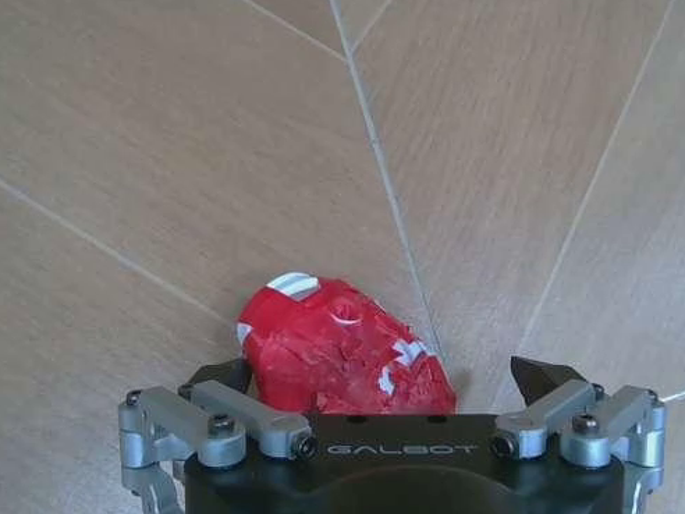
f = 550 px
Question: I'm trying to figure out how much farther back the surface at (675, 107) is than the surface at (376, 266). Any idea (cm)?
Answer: 5.6 centimeters

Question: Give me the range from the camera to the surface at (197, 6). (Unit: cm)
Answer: 26.9 centimeters

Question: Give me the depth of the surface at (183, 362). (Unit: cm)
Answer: 22.3 centimeters

